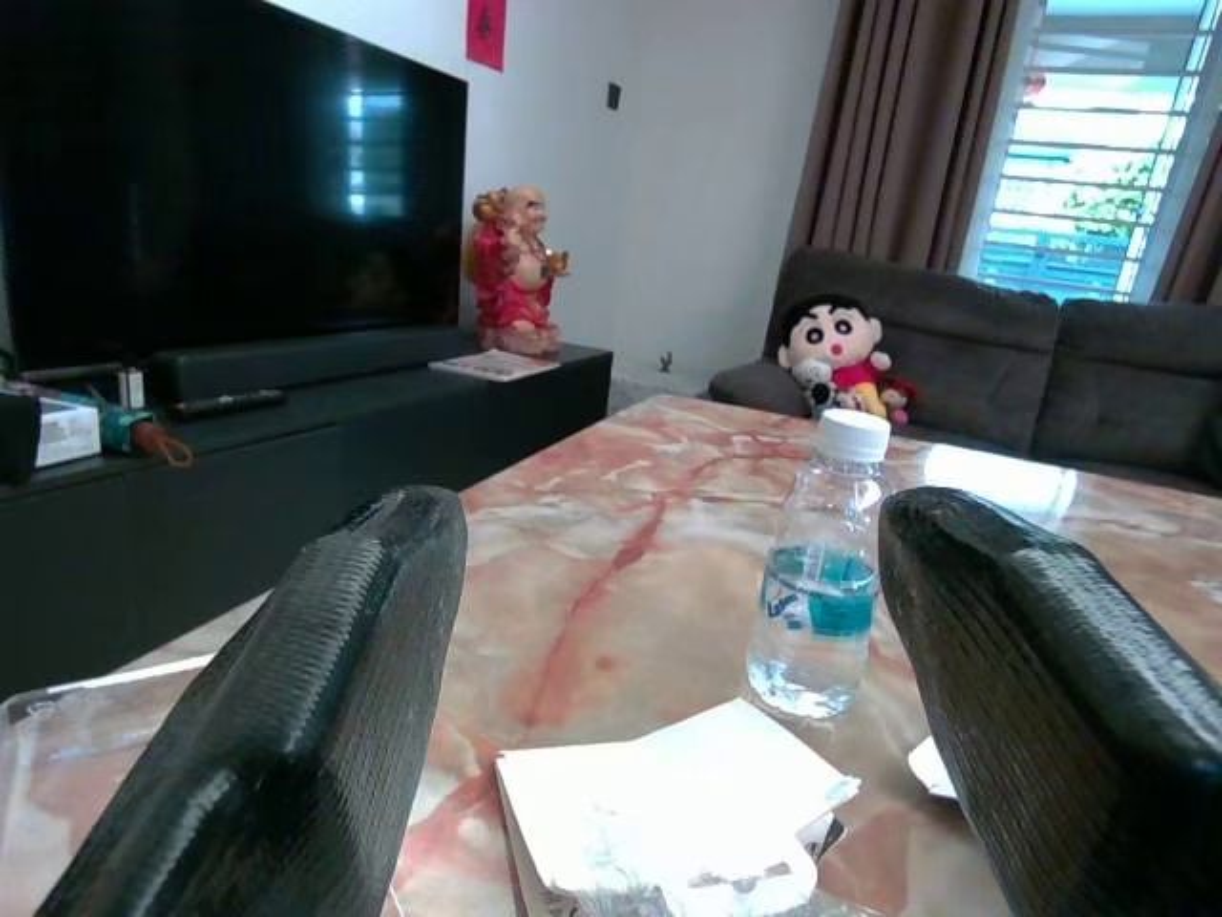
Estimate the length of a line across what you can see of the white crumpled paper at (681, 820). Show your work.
True size ≈ 11.1 cm
Edges: (513, 850), (857, 789)
Size in pixels = sqrt((857 - 513)^2 + (850 - 789)^2) = 349 px
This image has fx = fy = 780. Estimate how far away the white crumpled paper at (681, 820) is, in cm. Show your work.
Distance = focal length * true size / size in pixels = 780 * 11.1 / 349 = 24.8 cm
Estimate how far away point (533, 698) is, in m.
0.34
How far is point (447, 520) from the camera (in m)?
0.09
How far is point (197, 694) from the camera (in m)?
0.06
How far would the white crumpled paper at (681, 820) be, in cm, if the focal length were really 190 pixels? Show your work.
Distance = focal length * true size / size in pixels = 190 * 11.1 / 349 = 6.0 cm
